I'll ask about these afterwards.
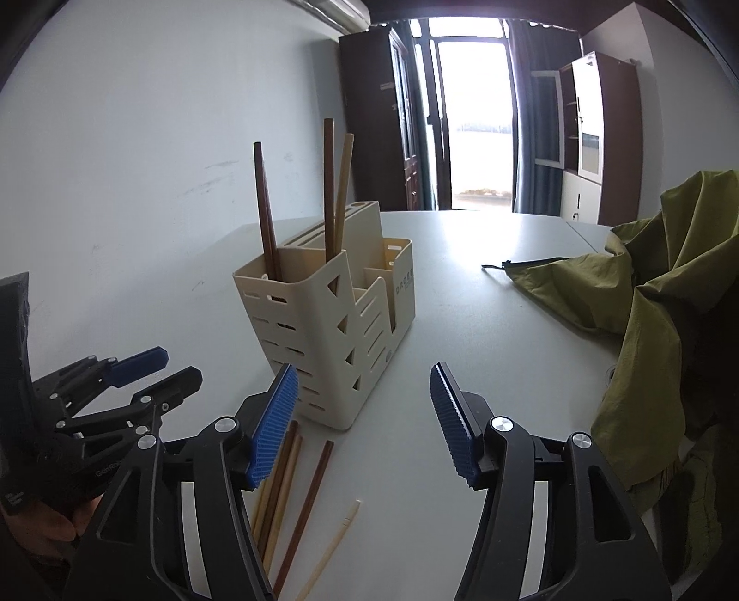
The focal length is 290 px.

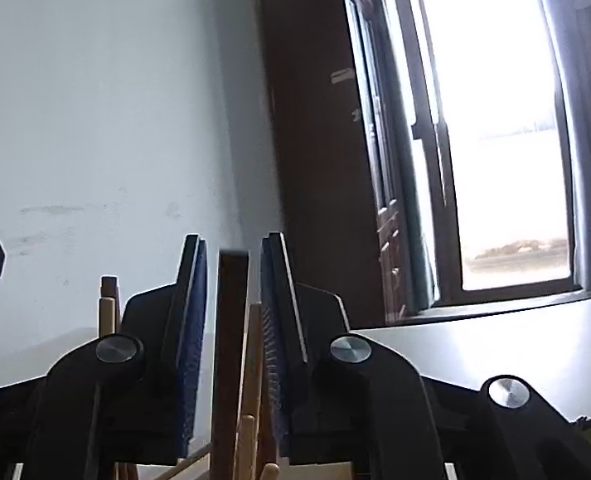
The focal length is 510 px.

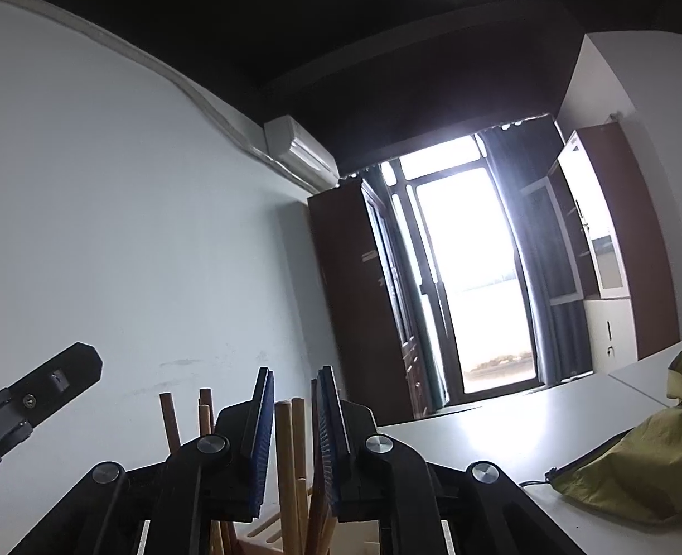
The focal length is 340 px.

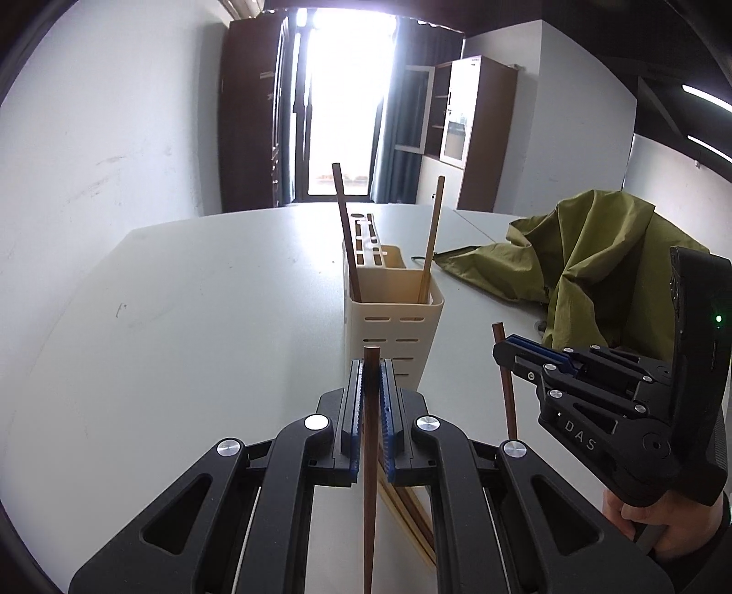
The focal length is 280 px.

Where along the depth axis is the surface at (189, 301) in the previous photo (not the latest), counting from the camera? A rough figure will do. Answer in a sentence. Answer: Seen from the camera, the surface at (189, 301) in the previous photo (not the latest) lies at a depth of 117 cm.
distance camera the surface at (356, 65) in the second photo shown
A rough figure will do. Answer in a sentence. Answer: The range from the camera to the surface at (356, 65) in the second photo shown is 217 cm.
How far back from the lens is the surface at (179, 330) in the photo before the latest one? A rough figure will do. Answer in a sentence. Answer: The distance between the lens and the surface at (179, 330) in the photo before the latest one is 108 cm.
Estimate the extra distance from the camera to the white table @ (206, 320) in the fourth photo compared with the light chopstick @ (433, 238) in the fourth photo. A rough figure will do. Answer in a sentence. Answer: Subtracting the depth of the light chopstick @ (433, 238) in the fourth photo from that of the white table @ (206, 320) in the fourth photo gives 17 cm.
